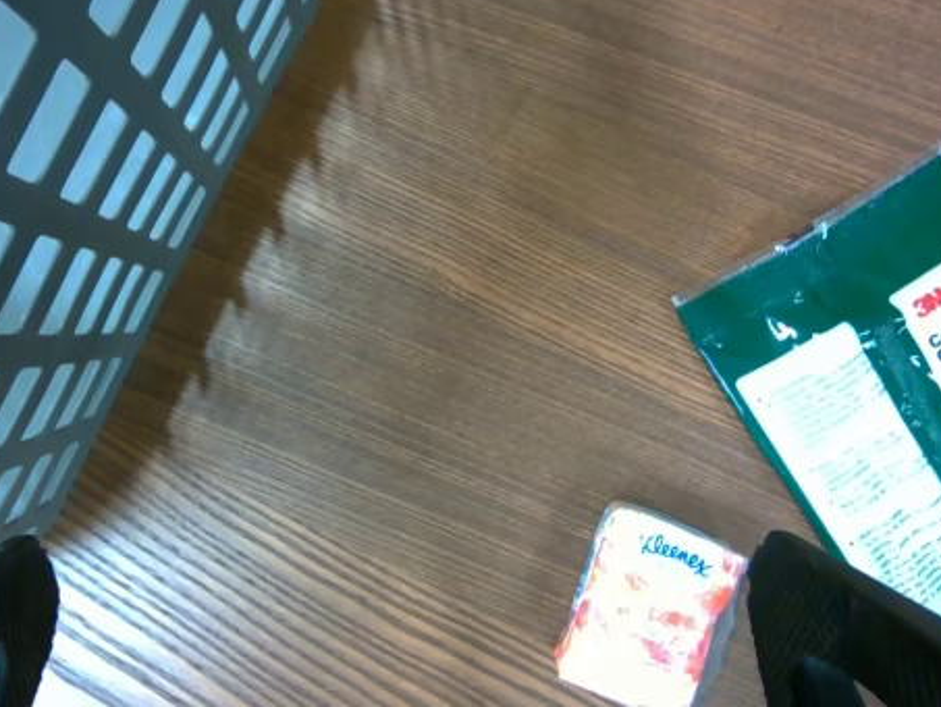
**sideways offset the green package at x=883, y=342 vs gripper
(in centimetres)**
Should be 20.2 centimetres to the right.

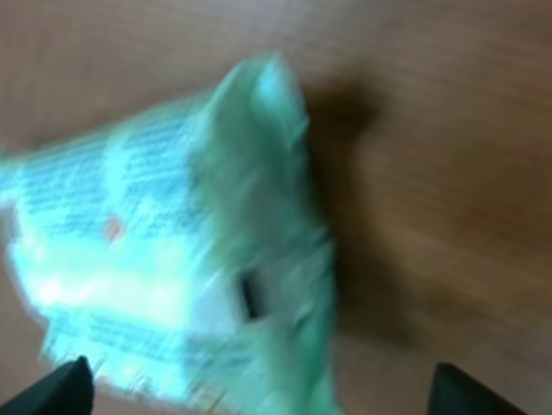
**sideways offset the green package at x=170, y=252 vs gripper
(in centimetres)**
Should be 1.8 centimetres to the left.

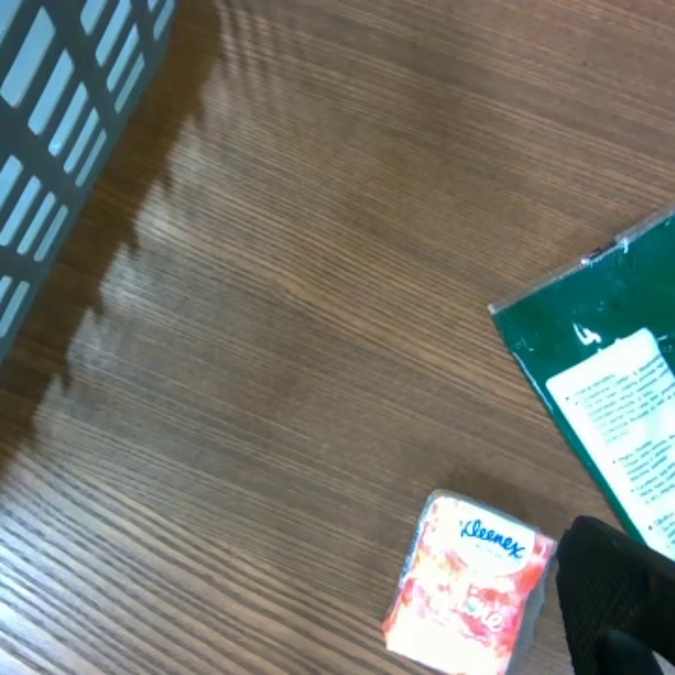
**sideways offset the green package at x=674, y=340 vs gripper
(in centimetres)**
Should be 20.0 centimetres to the right.

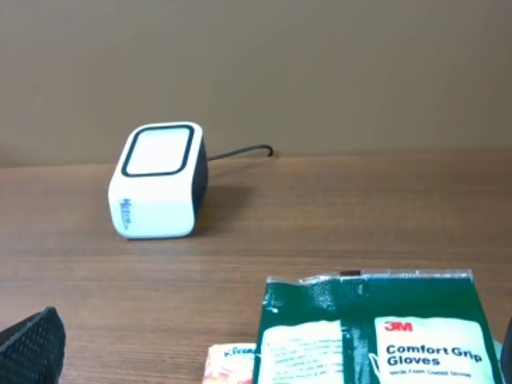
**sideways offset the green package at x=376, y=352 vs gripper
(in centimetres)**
Should be 5.1 centimetres to the right.

